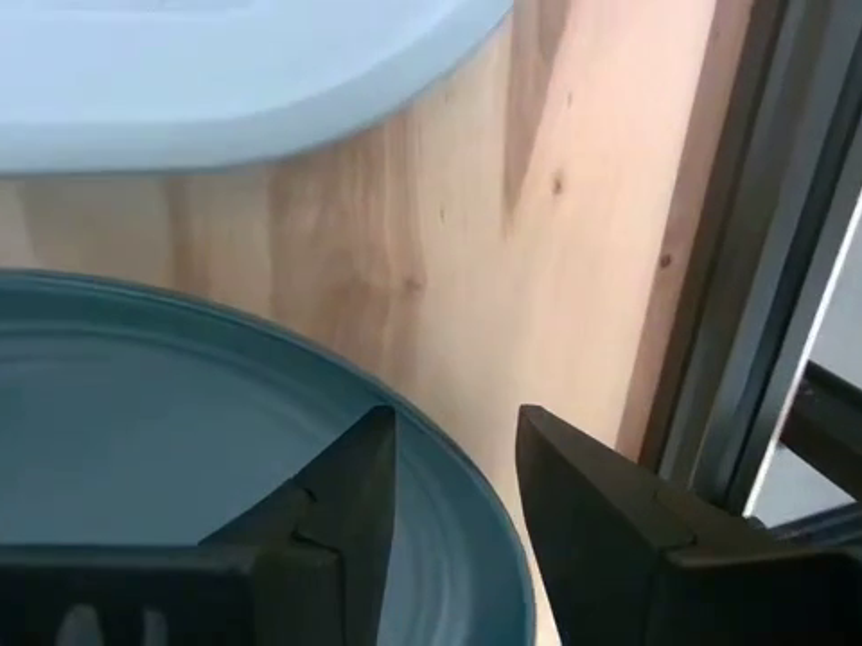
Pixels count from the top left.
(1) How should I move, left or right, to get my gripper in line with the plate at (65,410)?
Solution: left
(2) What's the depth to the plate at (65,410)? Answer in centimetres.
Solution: 11.7
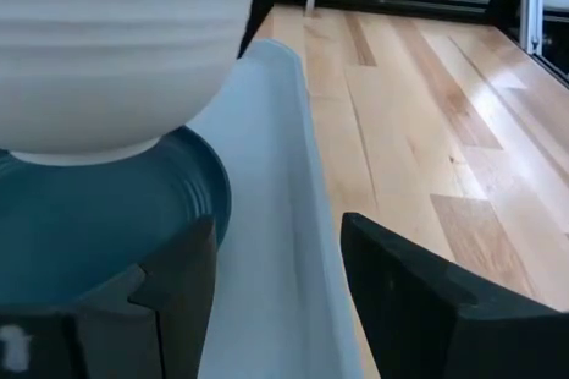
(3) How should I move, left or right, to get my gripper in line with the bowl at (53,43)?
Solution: left
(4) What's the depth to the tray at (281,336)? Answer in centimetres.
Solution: 20.4
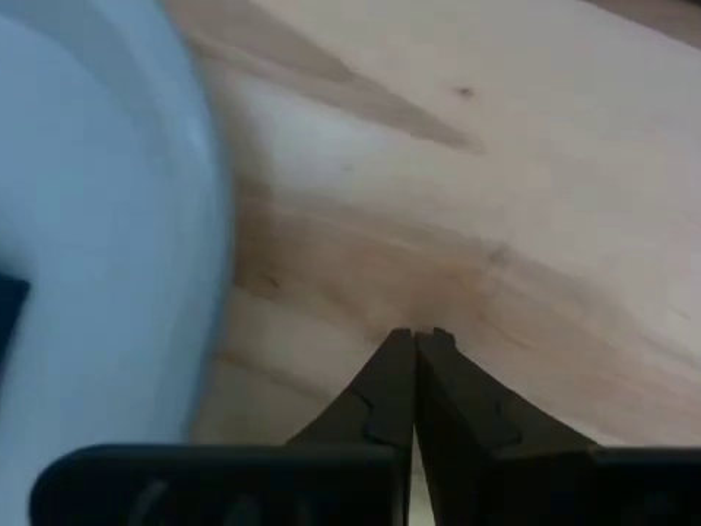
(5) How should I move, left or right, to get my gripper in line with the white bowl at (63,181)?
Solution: left
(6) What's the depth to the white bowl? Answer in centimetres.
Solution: 10.0
